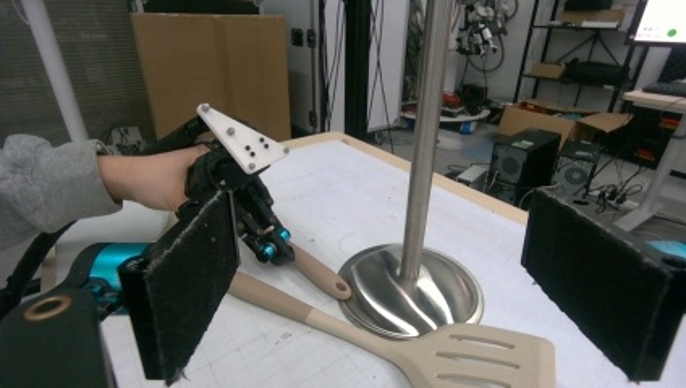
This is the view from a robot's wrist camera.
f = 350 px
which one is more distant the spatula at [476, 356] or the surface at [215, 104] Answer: I'd go with the surface at [215, 104].
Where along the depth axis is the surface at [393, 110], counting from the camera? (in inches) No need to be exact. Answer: Depth: 104 in.
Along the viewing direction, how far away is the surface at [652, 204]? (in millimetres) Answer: It's 1633 mm away.
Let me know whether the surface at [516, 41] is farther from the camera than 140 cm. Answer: yes
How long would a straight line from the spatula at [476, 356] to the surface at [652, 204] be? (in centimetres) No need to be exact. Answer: approx 193 cm
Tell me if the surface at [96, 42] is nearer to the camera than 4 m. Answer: yes
